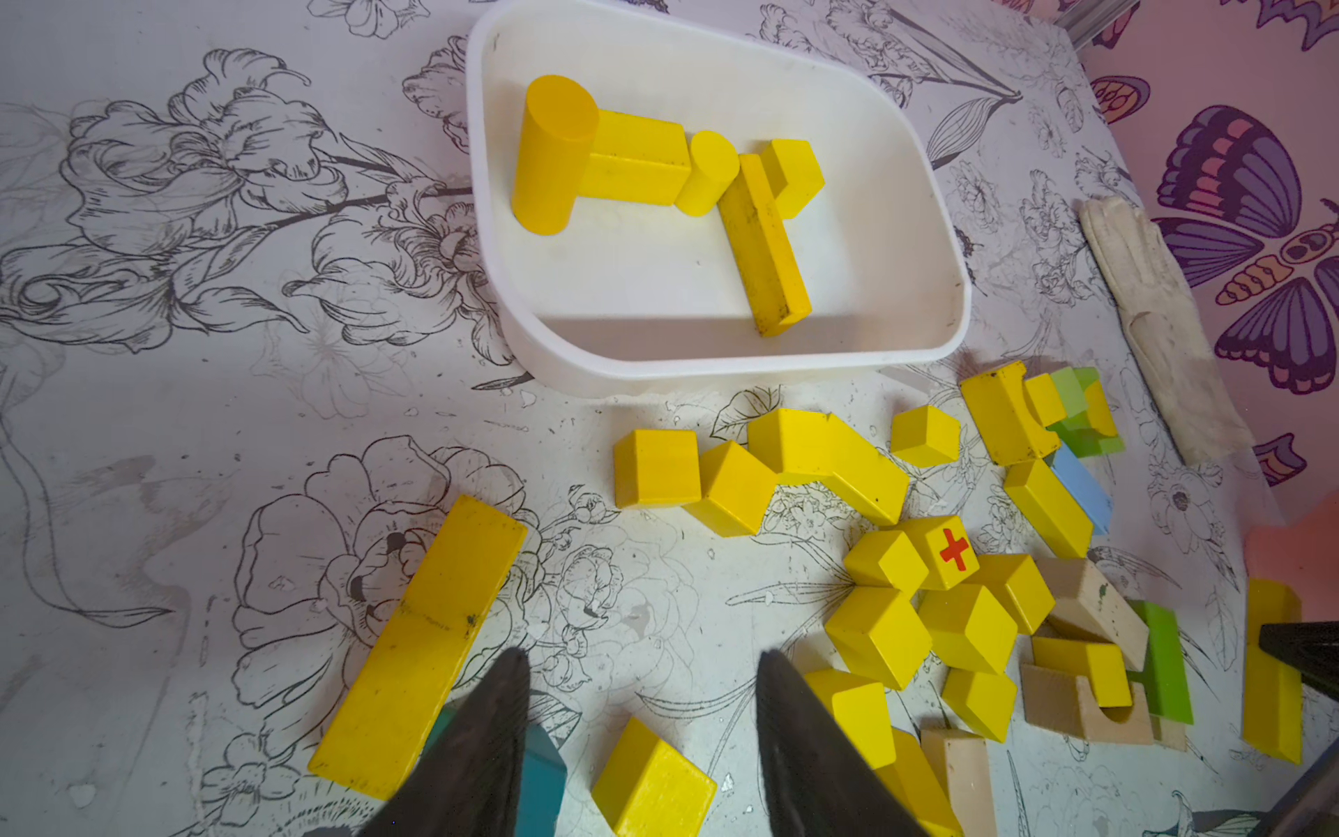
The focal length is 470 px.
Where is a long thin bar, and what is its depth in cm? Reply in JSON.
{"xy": [764, 246], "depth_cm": 25.6}
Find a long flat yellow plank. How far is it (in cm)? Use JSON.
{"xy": [420, 645], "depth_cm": 16.4}
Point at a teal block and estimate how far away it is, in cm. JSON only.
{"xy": [543, 778], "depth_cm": 14.8}
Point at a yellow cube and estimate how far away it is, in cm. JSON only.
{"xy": [652, 787], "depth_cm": 16.5}
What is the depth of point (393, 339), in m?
0.202
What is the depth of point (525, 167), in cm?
20.4
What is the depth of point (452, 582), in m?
0.173
